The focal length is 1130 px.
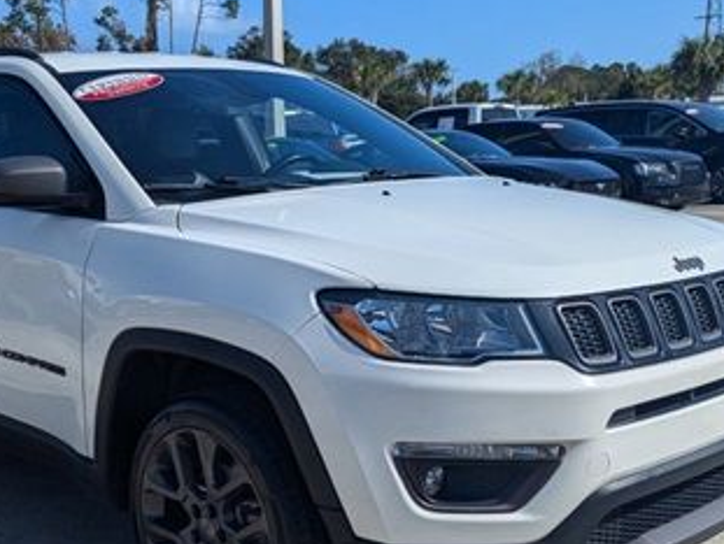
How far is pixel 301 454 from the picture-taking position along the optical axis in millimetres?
2803

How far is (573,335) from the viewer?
9.05ft

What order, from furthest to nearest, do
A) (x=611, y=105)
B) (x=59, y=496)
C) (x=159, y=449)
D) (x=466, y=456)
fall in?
(x=611, y=105)
(x=59, y=496)
(x=159, y=449)
(x=466, y=456)

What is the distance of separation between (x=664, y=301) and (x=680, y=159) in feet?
45.4

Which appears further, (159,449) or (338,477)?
(159,449)

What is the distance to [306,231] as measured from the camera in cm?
305

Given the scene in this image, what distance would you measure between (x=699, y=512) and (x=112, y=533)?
7.20 ft

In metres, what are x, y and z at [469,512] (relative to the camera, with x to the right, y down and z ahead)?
(0.26, 0.58, 2.72)

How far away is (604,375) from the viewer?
8.99ft

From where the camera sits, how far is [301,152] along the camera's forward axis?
395cm

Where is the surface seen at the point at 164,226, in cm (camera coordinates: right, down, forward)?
(-58, -13, 327)

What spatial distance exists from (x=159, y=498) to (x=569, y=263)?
140cm

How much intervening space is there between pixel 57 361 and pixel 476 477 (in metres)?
1.52

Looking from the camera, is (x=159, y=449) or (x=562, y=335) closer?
(x=562, y=335)

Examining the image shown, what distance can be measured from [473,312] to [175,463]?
1.05 metres

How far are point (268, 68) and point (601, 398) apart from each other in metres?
2.40

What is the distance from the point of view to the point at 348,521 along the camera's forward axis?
2.77 meters

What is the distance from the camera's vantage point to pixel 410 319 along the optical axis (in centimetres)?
272

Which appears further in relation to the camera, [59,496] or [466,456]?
[59,496]

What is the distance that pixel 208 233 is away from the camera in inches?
124

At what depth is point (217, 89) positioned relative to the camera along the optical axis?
13.4ft

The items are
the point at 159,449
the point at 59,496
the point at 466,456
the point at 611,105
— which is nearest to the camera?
the point at 466,456

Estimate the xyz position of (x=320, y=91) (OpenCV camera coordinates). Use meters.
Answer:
(-0.17, -0.73, 4.56)
